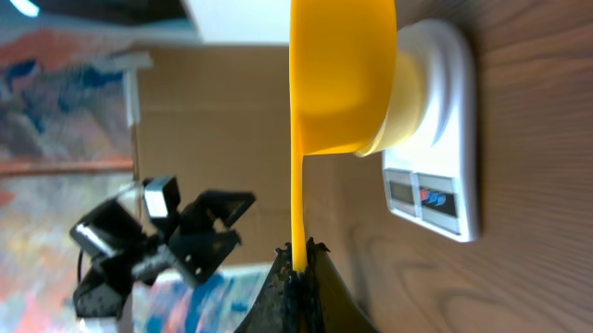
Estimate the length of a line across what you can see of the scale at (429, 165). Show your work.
Actual size ≈ 21.4 cm
Opposite edges: (428, 20), (431, 229)
Size in pixels = √((431 − 428)² + (229 − 20)²) = 209 px
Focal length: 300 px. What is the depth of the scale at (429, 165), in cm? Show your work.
Depth = focal length × actual size ÷ size in pixels = 300 × 21.4 ÷ 209 = 30.7 cm
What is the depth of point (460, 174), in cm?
26.4
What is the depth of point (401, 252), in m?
0.421
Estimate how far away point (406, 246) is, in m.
0.405
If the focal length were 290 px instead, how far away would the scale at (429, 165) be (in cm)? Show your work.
Depth = focal length × actual size ÷ size in pixels = 290 × 21.4 ÷ 209 = 29.7 cm
